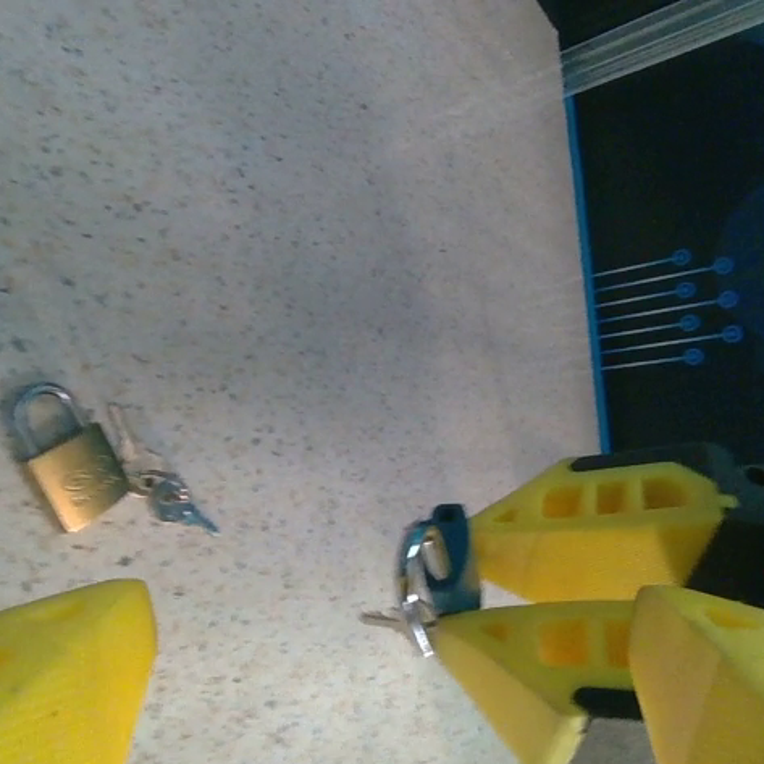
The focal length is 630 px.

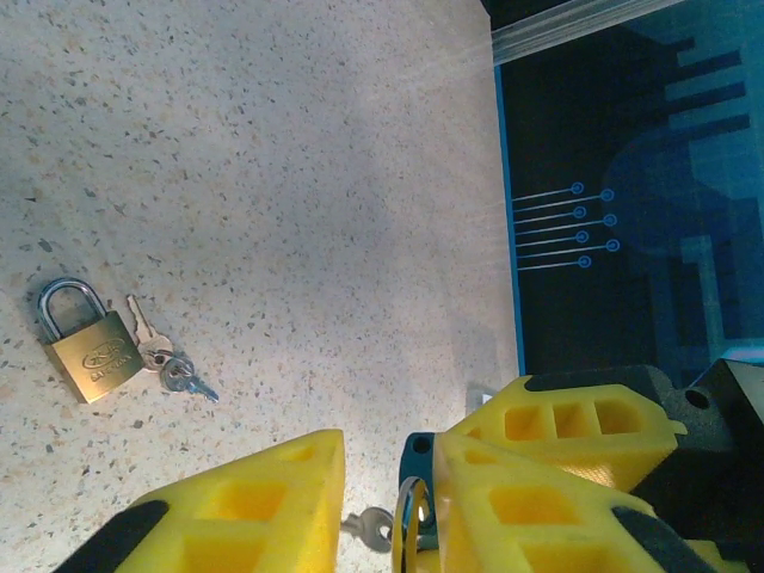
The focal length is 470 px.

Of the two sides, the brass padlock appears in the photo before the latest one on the left.
